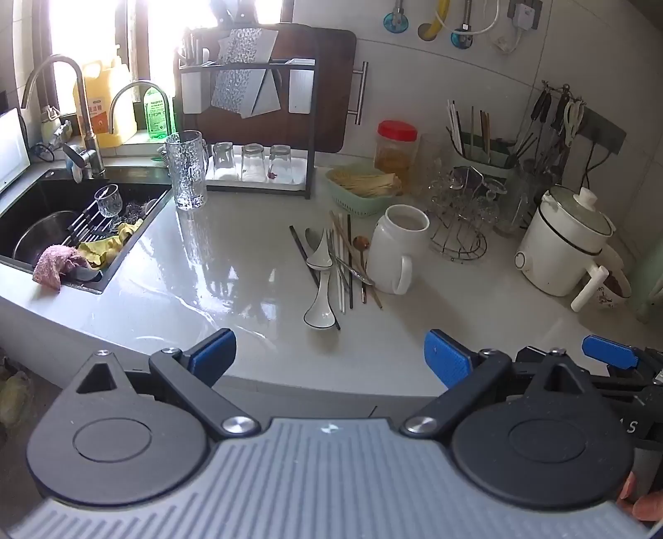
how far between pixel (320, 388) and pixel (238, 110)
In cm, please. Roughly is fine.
54
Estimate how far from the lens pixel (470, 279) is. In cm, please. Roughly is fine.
56
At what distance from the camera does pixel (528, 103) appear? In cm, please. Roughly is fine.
62
